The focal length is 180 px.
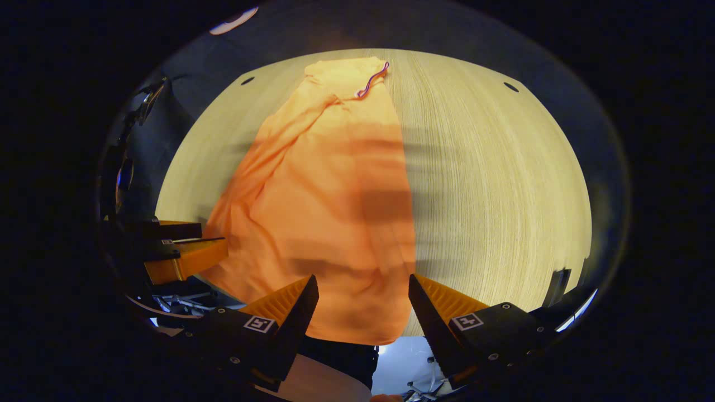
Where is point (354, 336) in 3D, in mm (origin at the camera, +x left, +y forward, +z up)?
(4, 141, -155)

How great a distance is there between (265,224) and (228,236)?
0.068 meters

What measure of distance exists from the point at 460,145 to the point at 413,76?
9.22 inches

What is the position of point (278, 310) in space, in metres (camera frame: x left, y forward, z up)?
(0.050, 0.086, -0.074)

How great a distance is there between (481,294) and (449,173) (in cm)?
15.8

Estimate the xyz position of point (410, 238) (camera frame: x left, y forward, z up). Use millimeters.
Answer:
(-49, 164, -35)

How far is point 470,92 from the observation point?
241 mm

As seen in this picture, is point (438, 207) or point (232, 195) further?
point (232, 195)

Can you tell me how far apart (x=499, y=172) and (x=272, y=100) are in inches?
16.41

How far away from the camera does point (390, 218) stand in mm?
170

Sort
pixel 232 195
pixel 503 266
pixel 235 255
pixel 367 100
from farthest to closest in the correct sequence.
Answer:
pixel 367 100, pixel 232 195, pixel 235 255, pixel 503 266

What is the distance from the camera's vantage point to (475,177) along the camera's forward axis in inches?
6.94

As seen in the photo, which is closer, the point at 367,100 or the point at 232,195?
the point at 232,195

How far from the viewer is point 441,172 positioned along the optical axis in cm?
18.3

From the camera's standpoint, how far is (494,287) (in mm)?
134

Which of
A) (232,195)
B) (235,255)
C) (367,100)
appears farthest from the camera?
(367,100)

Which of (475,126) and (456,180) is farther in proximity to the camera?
(475,126)

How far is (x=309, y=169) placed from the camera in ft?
0.634

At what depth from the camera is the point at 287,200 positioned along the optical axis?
0.609 feet

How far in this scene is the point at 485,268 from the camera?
5.65 inches

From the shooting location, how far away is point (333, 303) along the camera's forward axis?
0.505 ft

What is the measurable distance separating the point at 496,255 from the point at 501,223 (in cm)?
4.3

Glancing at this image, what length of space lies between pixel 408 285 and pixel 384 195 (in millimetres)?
102
